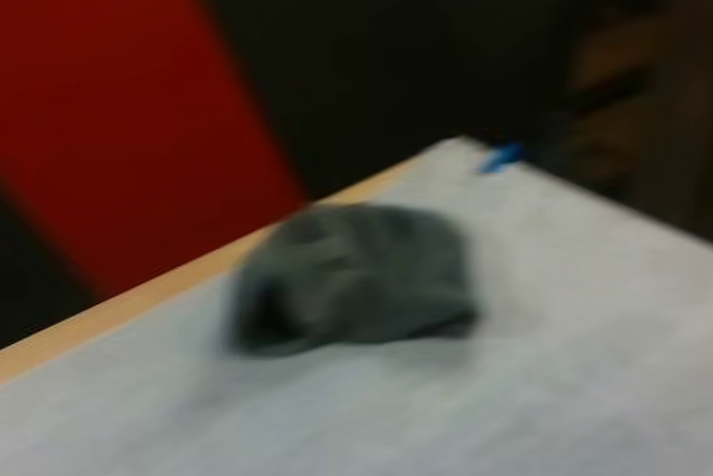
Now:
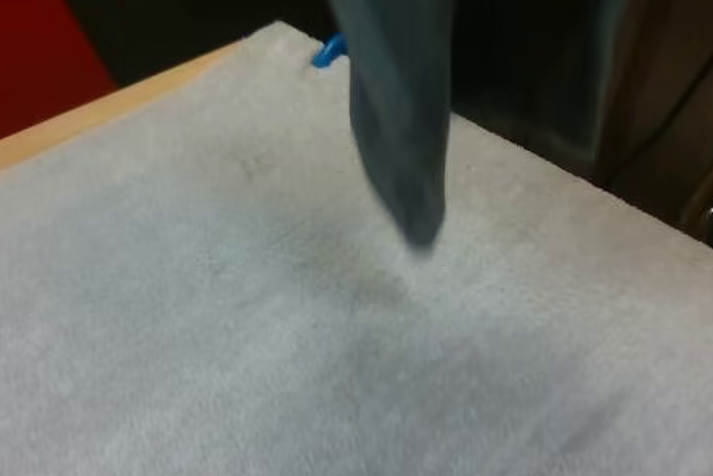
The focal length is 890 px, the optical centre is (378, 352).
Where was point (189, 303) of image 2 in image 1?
[362, 382]
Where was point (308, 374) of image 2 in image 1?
[470, 443]
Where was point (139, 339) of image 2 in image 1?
[318, 414]
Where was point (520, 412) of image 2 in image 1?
out of view
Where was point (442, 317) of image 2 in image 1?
[601, 388]
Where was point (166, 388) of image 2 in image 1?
[340, 458]
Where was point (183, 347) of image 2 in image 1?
[356, 421]
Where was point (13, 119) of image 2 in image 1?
[218, 235]
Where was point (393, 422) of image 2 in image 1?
out of view
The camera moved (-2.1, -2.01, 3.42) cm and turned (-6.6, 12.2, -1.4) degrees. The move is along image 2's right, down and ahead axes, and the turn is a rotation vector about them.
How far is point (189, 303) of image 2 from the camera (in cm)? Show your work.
Same point in image 1: (362, 382)
Lens distortion: small
Without the rotation = (362, 382) rotated by (6.6, -12.2, 1.4) degrees = (169, 276)
Disparity in y = 276 - 303 = -27 px
Pixels from centre = 276 - 352 = -76 px
Depth = (focal length * move down - pixels from centre * move ahead) / disparity = (890 * (-2.01) - (-76) * 3.42) / (-27) = (-1788.9 - (-259.92)) / (-27) = -1528.98 / (-27) = 56.6 cm
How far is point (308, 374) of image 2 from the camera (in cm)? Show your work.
Same point in image 1: (470, 443)
Lens distortion: small
Without the rotation = (470, 443) rotated by (6.6, -12.2, 1.4) degrees = (279, 340)
Disparity in y = 340 - 374 = -34 px
Pixels from centre = 340 - 352 = -12 px
Depth = (focal length * move down - pixels from centre * move ahead) / disparity = (890 * (-2.01) - (-12) * 3.42) / (-34) = (-1788.9 - (-41.04)) / (-34) = -1747.86 / (-34) = 51.4 cm
